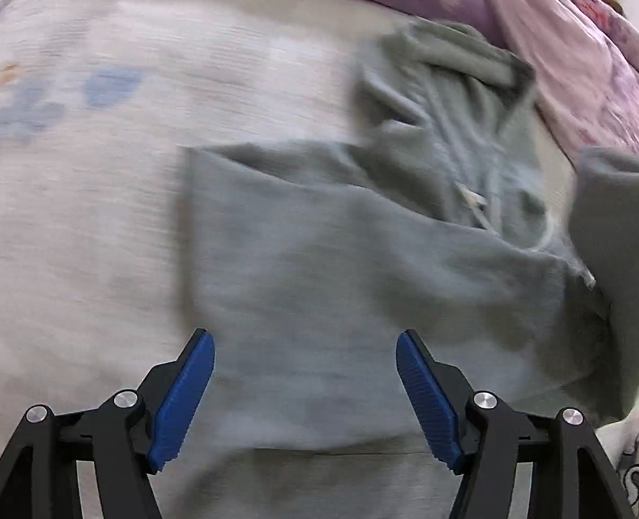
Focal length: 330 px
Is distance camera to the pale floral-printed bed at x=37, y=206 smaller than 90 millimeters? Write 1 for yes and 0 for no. 0
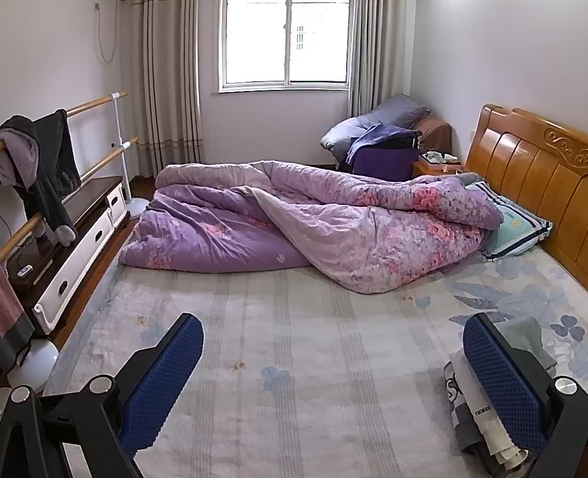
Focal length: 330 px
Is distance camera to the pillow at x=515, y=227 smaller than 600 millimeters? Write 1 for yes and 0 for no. 0
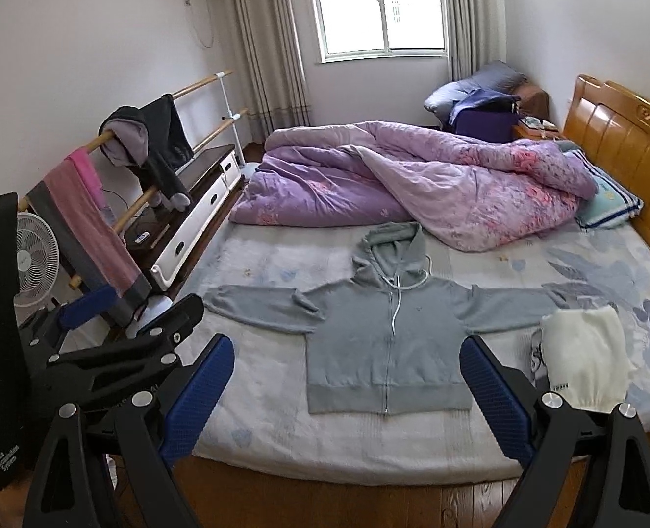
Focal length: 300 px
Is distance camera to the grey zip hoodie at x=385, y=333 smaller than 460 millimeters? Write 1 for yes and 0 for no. 0
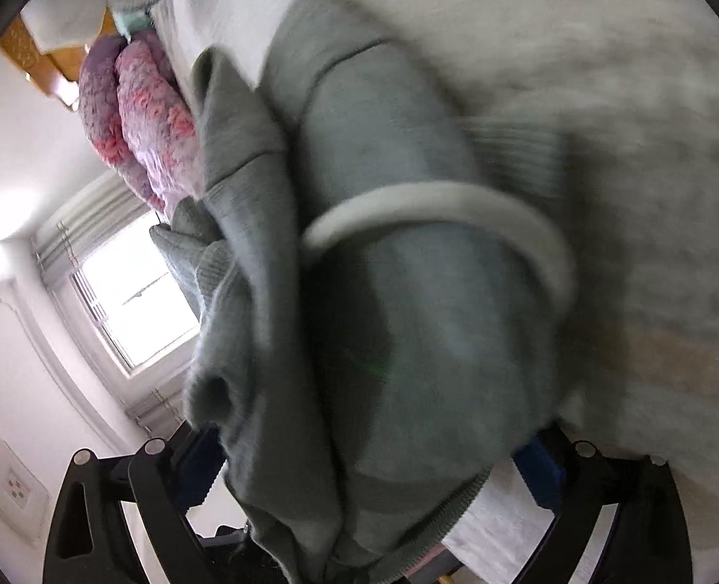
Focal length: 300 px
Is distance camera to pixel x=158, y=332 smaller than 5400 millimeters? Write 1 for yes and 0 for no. 1
